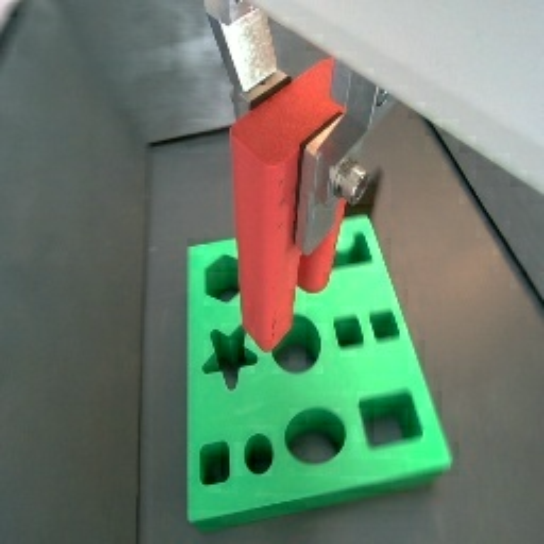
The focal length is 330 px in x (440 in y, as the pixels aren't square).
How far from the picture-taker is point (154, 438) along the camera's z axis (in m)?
0.357

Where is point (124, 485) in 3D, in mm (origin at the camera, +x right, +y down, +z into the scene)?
(-138, 155, 322)

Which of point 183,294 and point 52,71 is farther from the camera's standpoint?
point 52,71

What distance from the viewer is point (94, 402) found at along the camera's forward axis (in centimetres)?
33.2

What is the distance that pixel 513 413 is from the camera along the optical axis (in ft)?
1.161

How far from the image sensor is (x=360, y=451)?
0.295 m

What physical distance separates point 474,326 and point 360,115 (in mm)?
386

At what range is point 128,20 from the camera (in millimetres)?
558

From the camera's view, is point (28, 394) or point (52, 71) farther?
point (52, 71)

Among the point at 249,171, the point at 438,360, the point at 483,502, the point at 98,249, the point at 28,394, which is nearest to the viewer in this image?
the point at 249,171

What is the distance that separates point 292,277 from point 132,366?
28.4 cm

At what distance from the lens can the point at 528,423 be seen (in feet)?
1.143

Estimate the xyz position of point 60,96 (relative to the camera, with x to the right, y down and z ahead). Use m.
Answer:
(-0.292, -0.190, 0.469)

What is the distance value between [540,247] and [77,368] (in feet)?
1.840

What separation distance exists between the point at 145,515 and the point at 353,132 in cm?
33.7

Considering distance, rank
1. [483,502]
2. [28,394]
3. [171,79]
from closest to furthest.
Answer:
[28,394], [483,502], [171,79]

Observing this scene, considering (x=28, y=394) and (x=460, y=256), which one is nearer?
(x=28, y=394)

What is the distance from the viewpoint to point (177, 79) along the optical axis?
0.580m

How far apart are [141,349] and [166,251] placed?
11.8 cm

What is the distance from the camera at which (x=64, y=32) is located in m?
0.534

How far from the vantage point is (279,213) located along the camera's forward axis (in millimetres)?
127

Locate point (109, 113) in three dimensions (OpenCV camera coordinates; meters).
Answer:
(-0.254, -0.196, 0.537)

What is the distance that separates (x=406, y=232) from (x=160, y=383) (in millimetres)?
366
